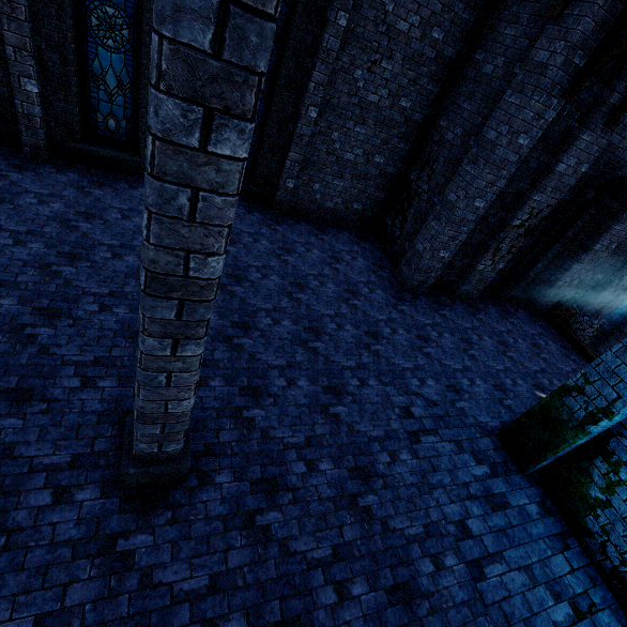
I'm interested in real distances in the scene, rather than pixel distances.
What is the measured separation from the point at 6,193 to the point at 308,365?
22.9 ft

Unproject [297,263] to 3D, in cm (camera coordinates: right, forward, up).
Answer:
(-40, 896, 129)

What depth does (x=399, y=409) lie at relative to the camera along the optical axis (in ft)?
21.3

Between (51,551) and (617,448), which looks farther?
(617,448)

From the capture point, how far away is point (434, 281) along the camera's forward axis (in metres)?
10.3

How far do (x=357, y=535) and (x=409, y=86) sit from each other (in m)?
10.3

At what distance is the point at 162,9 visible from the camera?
55.6 inches

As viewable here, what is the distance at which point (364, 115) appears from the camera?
9.39 metres

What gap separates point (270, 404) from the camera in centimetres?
553

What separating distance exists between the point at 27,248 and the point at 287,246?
547cm

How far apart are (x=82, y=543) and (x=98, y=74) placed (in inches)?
361

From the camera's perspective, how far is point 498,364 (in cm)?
882

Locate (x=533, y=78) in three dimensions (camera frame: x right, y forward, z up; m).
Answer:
(4.38, 6.82, 4.67)

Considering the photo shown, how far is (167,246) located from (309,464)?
4.02m

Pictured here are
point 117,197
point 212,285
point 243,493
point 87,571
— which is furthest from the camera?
point 117,197

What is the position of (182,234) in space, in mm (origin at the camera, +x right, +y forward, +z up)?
(-779, 2062, 467)

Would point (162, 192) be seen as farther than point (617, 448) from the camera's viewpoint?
No

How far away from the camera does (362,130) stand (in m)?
9.65

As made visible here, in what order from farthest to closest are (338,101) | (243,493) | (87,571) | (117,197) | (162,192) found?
(338,101) > (117,197) > (243,493) > (87,571) > (162,192)

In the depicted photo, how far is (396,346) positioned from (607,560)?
489cm

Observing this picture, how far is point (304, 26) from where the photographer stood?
7.93 metres

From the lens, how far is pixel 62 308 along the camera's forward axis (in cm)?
551

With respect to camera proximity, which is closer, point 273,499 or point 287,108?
point 273,499
